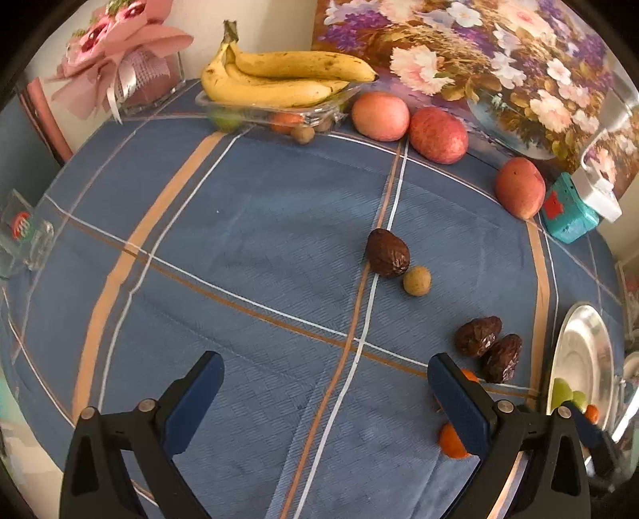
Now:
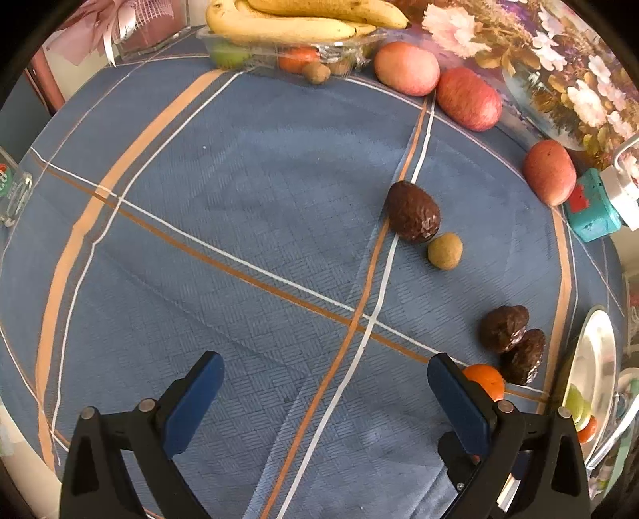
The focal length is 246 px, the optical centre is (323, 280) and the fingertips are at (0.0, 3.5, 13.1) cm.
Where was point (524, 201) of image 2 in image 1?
[493, 221]
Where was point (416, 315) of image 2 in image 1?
[396, 335]
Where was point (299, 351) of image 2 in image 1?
[307, 369]
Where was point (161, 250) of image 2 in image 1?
[193, 299]
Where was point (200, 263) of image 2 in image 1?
[226, 308]
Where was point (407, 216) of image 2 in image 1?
[380, 259]
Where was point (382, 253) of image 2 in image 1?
[366, 289]
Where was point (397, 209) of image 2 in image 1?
[373, 254]
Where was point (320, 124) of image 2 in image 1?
[309, 185]
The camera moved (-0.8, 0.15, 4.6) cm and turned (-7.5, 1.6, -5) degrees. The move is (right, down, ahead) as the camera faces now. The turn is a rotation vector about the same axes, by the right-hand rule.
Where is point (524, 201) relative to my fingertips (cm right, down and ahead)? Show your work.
In image 1: (493, 221)
Lens distortion: too large to triangulate
Depth ≈ 18.5 cm
Right of the camera ≈ 21.4 cm
Down from the camera ≈ -8.4 cm
Offset = (right, down, depth) - fingertips = (21.4, -8.4, 18.5) - (0.0, 3.5, 13.1) = (21.4, -11.9, 5.4) cm
Is that point where the fingertips would close? no
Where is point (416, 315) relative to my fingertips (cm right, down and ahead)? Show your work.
In image 1: (396, 335)
Lens distortion: small
With the camera's turn undone = (396, 335) rotated by (7.5, -1.6, 5) degrees = (384, 307)
Shift in x = 384 - 416 = -32 px
Pixels from centre = 384 - 323 = 61 px
Depth = (focal length × move right - pixels from centre × move ahead) / shift = (246 × (-0.8) - 61 × 4.6) / (-32) = (-196.8 - 280.6) / (-32) = -477.4 / (-32) = 14.9 cm
Right of the camera ≈ 6.0 cm
Down from the camera ≈ 2.3 cm
Offset = (right, down, depth) - fingertips = (6.0, 2.3, 14.9) - (0.0, 3.5, 13.1) = (6.0, -1.2, 1.8) cm
Is that point where the fingertips would close? no
